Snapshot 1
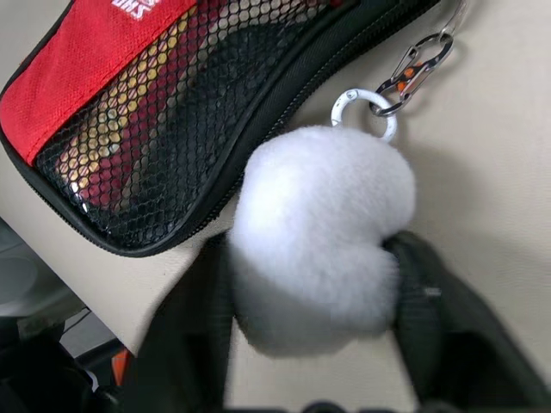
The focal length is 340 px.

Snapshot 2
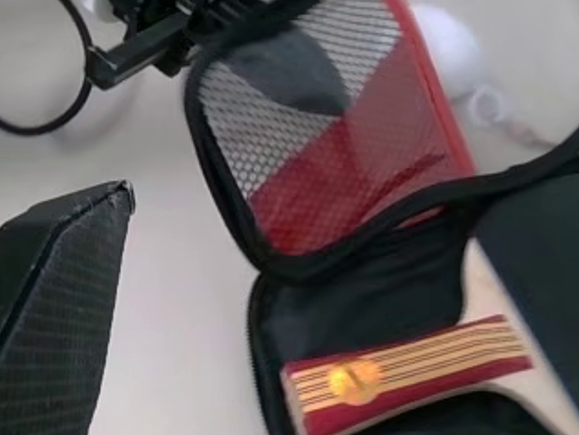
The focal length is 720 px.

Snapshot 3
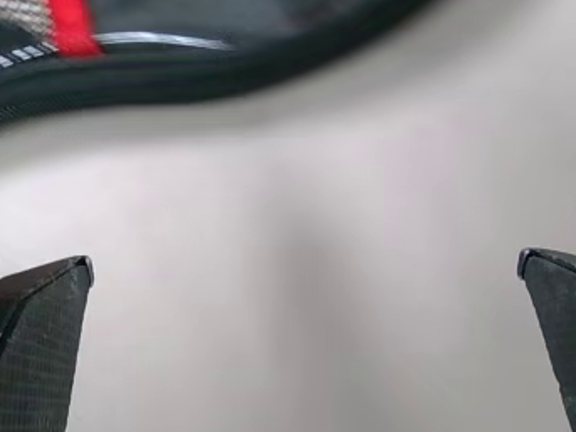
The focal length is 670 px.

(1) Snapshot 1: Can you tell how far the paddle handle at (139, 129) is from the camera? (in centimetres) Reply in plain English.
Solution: From the lens, the paddle handle at (139, 129) is about 13.1 cm away.
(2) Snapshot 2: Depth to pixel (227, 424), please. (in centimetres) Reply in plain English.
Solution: The distance between the lens and pixel (227, 424) is 29.4 cm.
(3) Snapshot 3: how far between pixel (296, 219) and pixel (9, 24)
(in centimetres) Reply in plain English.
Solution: A string stretched from pixel (296, 219) to pixel (9, 24) would measure 9.4 cm.
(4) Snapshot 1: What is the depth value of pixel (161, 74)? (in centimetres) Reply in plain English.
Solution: The distance from the camera to pixel (161, 74) is 12.8 cm.
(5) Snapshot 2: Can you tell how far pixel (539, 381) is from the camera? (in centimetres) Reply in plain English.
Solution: Pixel (539, 381) lies at roughly 29.5 cm from the camera.
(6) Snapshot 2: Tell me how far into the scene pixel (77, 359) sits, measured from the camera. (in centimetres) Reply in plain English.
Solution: From where the picture was taken, pixel (77, 359) is about 8.3 cm away.
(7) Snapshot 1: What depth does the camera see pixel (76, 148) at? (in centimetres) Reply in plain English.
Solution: Pixel (76, 148) has a depth from the camera of 14.1 cm.
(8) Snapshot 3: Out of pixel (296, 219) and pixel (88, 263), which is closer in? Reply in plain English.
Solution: Of pixel (296, 219) and pixel (88, 263), the shallower in depth is pixel (88, 263).
